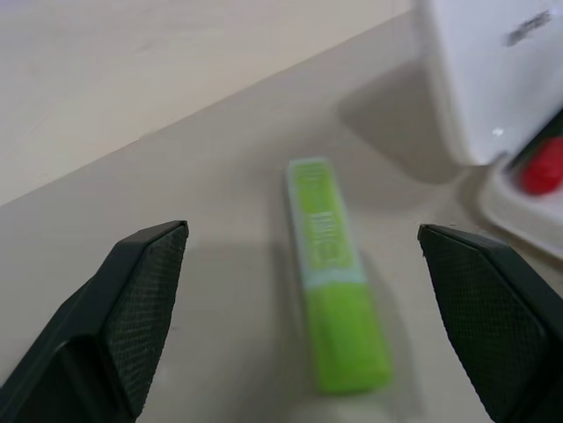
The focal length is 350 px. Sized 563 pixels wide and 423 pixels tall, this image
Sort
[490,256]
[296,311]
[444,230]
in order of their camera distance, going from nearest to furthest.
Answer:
[490,256] → [444,230] → [296,311]

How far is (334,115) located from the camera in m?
0.212

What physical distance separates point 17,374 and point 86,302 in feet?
0.045

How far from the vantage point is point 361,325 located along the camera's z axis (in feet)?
0.360

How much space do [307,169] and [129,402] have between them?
0.408ft

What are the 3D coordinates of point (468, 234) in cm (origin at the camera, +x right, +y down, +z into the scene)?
(4.7, 0.5, 8.6)

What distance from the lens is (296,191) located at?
0.523 ft

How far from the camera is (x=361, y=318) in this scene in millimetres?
111

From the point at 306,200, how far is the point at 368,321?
0.202 feet

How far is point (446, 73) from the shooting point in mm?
135

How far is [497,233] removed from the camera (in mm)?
147

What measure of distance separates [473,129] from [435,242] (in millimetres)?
79

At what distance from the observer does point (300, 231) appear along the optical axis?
144mm

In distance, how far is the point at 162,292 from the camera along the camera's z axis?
0.264 ft

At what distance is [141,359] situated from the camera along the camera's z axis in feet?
0.225

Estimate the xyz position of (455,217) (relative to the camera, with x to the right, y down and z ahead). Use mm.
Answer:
(77, 2, 152)

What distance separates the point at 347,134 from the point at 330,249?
0.289 ft

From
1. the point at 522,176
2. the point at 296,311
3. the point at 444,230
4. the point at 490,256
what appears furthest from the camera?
the point at 522,176

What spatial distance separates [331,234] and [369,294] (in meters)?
0.027

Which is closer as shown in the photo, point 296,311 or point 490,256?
point 490,256

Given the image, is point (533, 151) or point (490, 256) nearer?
point (490, 256)

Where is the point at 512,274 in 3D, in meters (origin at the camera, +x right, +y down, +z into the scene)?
(0.045, 0.012, 0.066)
